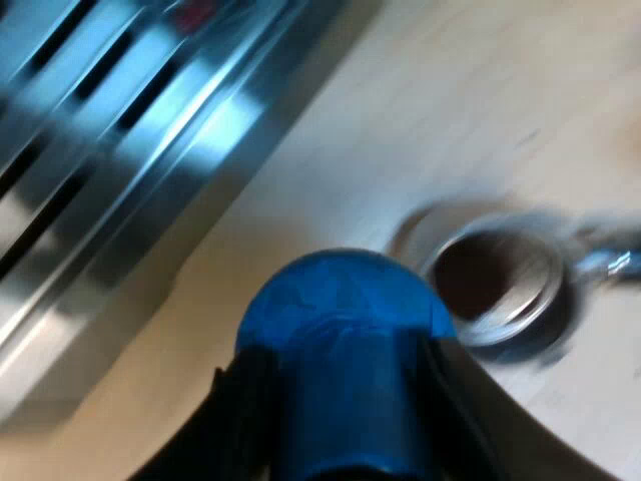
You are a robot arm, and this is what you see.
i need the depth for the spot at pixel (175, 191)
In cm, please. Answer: Its depth is about 18.7 cm.
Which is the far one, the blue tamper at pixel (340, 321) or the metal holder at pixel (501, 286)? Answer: The metal holder.
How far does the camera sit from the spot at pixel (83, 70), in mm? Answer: I'd estimate 185 mm.
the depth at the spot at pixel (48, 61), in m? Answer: About 0.185 m.
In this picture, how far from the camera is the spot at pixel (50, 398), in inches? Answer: 7.6 in.
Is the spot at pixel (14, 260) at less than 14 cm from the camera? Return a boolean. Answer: false
